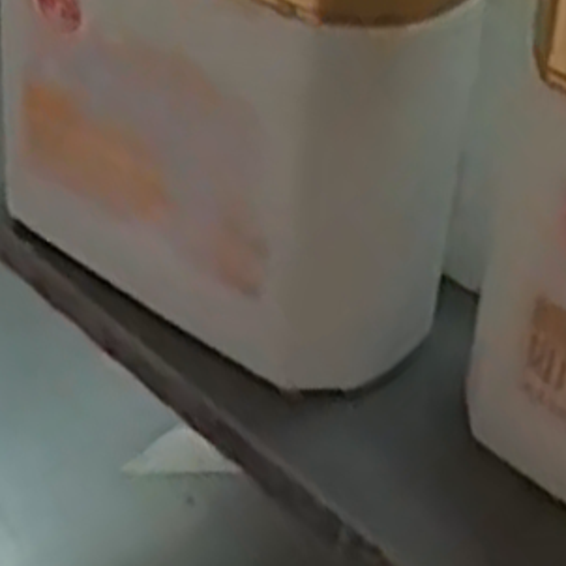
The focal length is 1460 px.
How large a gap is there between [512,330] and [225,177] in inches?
2.62

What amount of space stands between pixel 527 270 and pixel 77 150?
115 millimetres

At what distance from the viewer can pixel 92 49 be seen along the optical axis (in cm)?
32.1

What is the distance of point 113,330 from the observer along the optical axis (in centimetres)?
34.3

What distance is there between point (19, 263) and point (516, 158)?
13.8cm

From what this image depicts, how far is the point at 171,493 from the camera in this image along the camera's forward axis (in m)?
0.471

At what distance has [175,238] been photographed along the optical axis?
0.325 m

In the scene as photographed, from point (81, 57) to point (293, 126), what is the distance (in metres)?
0.066

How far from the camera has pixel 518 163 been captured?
28.2 centimetres

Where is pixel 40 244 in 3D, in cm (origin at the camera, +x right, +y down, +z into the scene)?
(-5.9, -0.9, 35.9)

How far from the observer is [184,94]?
1.003 ft

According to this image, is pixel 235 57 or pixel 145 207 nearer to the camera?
pixel 235 57

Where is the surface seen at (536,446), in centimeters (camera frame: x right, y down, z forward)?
(5.2, 3.3, 30.4)

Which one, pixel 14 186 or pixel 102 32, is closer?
pixel 102 32

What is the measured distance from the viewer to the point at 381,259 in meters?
0.308

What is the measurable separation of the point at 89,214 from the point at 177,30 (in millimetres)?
64

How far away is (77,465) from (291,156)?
0.693 feet

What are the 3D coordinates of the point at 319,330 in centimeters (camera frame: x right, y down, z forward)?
(0.8, 1.0, 31.5)

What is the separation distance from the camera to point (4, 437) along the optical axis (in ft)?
1.571

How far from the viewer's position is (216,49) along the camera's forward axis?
292 mm
